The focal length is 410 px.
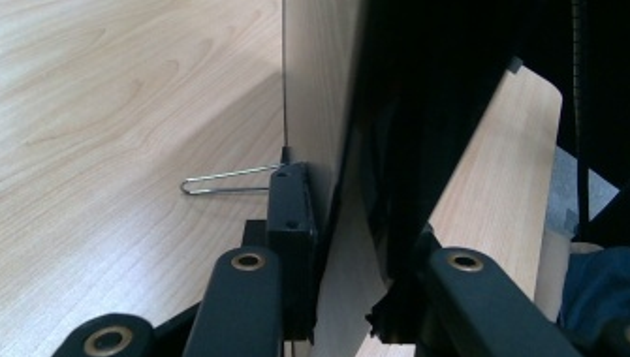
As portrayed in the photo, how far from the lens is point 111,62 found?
1.051ft

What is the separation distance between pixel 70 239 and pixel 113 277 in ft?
0.11

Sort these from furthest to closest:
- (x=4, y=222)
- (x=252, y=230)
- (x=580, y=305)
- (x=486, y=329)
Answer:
(x=580, y=305) → (x=4, y=222) → (x=252, y=230) → (x=486, y=329)

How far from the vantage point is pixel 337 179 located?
2.60 inches

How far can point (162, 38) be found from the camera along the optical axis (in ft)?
1.18

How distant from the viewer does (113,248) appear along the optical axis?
23.3 centimetres

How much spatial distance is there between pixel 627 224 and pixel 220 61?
1.632ft

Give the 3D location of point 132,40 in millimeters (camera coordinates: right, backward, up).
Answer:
(-156, -343, 118)

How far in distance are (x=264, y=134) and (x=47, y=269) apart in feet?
0.59

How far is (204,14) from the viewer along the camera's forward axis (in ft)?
1.32

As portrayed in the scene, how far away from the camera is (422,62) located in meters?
0.05

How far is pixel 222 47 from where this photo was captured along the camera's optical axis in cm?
38.1

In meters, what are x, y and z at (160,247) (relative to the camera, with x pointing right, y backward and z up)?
(-0.095, -0.244, -0.042)

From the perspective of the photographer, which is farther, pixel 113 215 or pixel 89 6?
pixel 89 6

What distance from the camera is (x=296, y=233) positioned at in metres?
0.08

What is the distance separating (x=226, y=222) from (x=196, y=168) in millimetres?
48

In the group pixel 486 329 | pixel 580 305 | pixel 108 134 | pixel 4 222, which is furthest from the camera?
pixel 580 305

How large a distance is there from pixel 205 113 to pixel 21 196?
0.465ft

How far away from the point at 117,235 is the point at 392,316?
0.675 feet

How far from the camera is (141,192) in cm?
26.1

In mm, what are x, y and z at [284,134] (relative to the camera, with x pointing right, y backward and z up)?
(-24, -327, 35)

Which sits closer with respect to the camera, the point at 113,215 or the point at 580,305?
the point at 113,215
